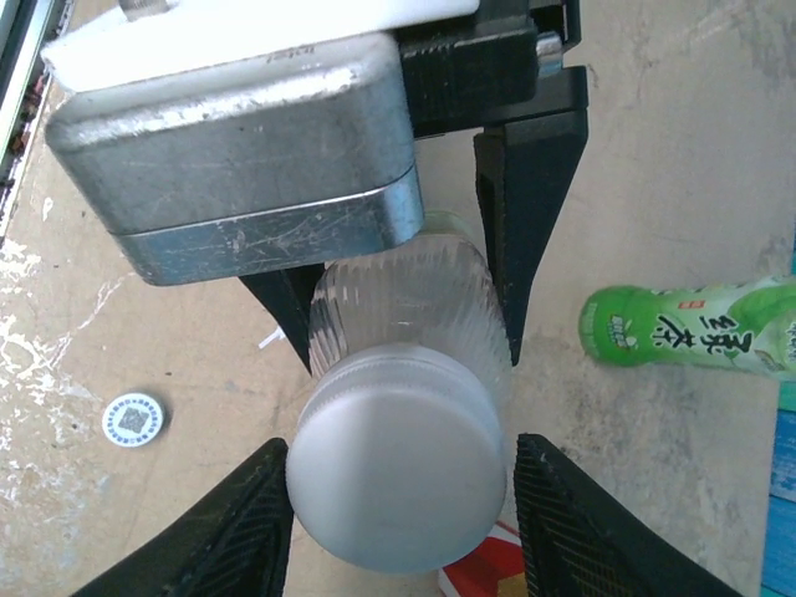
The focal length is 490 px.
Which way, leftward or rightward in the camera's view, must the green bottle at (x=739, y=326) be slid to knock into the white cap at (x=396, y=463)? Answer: Leftward
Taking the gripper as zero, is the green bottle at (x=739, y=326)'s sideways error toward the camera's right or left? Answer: Right
